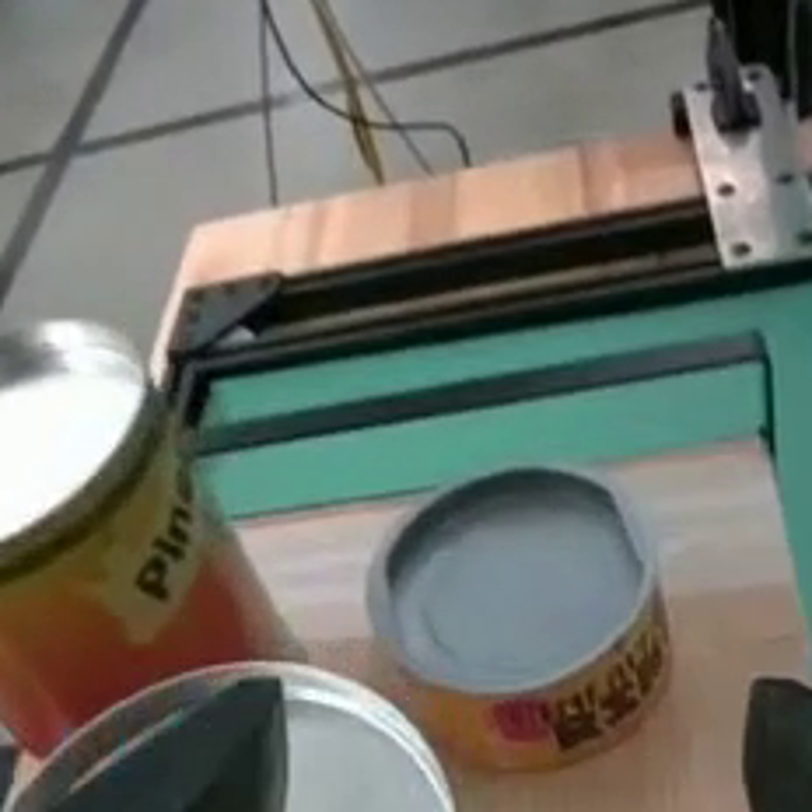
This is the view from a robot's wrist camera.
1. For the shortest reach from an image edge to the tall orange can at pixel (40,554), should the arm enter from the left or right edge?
Left
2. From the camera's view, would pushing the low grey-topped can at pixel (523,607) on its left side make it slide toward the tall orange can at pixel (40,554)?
No
